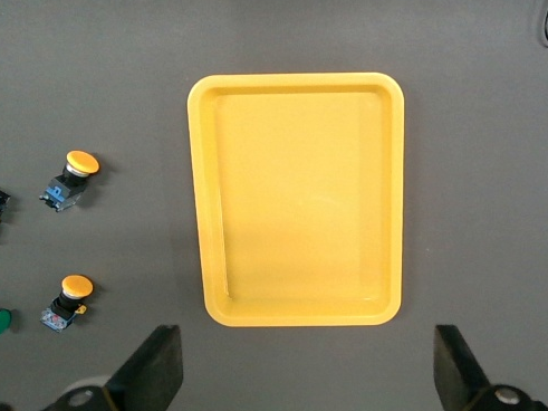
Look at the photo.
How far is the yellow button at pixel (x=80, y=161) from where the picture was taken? 54.7 cm
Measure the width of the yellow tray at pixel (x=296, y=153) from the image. 26.5 cm
